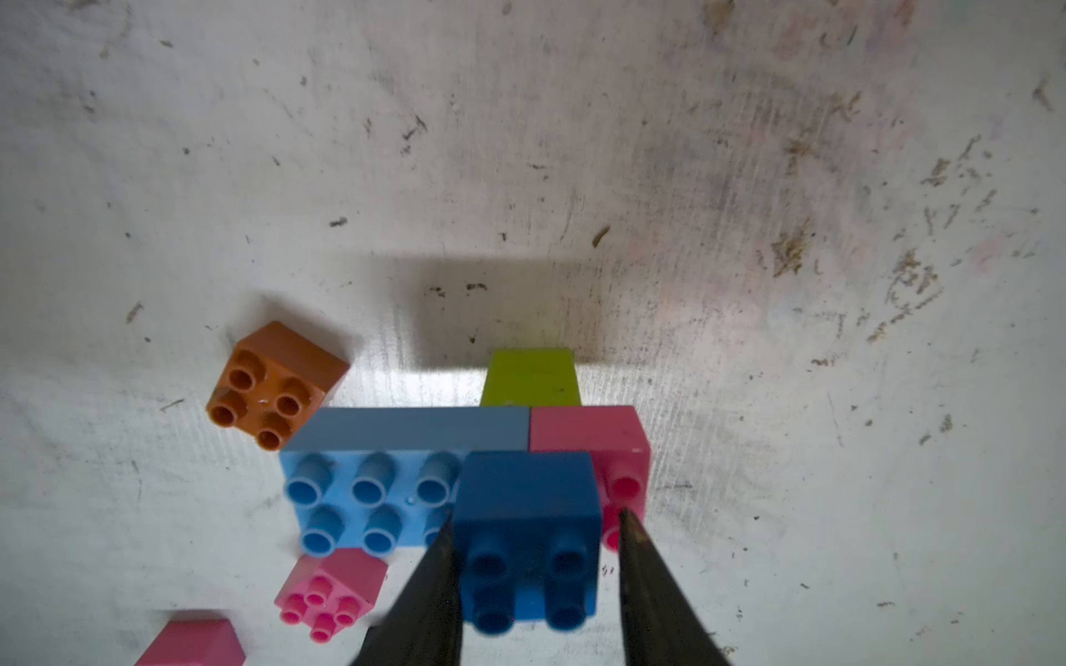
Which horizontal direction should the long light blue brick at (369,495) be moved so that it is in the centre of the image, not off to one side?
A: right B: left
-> A
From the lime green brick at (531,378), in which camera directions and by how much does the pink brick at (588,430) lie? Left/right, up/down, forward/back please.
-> Right: 16mm, down: 9mm, back: 31mm
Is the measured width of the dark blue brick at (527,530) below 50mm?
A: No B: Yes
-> B
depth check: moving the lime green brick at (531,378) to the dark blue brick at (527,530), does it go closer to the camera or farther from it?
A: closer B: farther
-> A
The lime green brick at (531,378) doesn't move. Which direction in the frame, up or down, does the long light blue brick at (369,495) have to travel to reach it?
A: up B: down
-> A
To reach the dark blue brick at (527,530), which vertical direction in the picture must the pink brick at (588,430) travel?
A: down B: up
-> A
